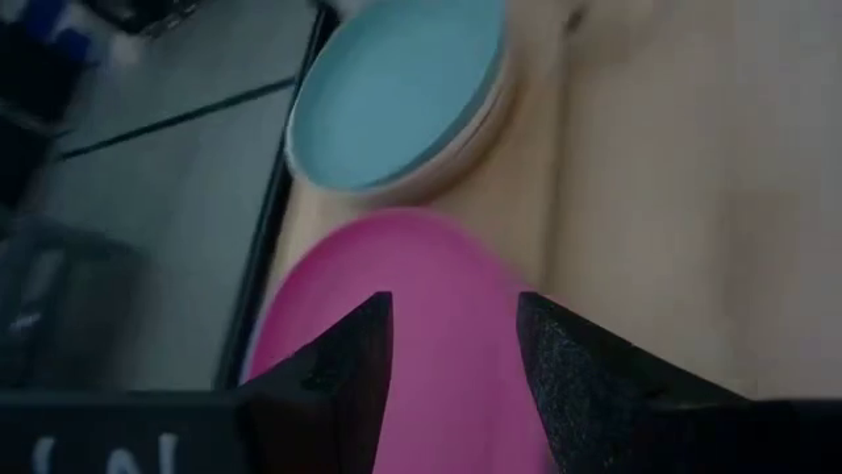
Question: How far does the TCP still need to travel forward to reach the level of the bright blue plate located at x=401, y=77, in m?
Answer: 0.237

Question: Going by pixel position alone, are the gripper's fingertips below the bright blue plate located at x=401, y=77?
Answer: yes

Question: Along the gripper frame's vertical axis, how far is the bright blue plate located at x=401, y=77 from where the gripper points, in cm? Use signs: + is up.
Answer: +6.2

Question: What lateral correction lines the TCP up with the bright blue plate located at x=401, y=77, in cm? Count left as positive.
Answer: +2.7

